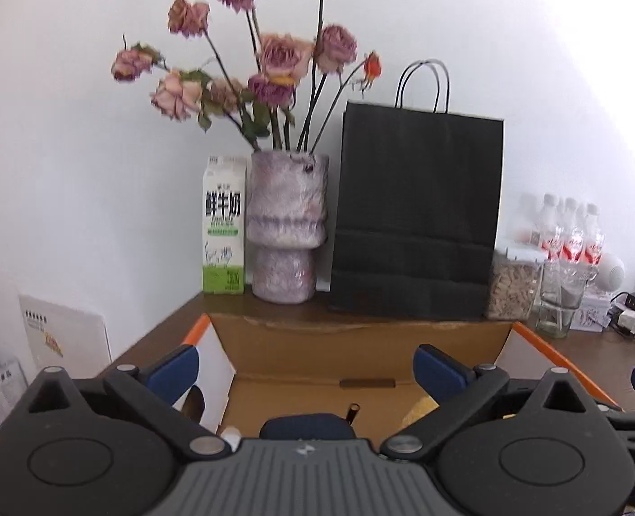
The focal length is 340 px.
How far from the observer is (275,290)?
541 mm

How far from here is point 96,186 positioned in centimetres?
66.0

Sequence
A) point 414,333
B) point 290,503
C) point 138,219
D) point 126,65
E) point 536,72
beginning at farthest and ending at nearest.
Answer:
1. point 138,219
2. point 536,72
3. point 126,65
4. point 414,333
5. point 290,503

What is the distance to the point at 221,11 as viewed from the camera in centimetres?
53.7

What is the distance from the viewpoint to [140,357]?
1.110 feet

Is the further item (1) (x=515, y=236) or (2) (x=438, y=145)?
(1) (x=515, y=236)

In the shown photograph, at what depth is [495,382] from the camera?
0.275ft

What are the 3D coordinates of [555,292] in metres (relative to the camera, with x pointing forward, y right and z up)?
(0.465, 0.403, -0.057)

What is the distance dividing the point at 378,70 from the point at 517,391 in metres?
0.388

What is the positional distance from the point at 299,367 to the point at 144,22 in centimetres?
78.5

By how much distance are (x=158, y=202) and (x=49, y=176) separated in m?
0.393

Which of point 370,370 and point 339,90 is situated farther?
point 339,90

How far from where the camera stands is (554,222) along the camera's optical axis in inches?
20.61

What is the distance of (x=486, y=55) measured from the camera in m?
0.504

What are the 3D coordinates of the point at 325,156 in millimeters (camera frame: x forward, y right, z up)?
(512, 13, 158)

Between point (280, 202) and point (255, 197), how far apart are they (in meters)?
0.046

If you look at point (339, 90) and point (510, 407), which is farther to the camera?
point (339, 90)

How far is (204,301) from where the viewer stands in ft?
1.736

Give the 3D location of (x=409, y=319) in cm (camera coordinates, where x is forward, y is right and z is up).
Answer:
(51.2, 14.5, -9.6)

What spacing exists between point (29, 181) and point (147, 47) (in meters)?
0.633

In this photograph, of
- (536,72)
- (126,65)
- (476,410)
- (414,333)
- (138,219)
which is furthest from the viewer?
(138,219)

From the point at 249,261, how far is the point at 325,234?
143mm

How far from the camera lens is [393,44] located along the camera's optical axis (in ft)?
1.717
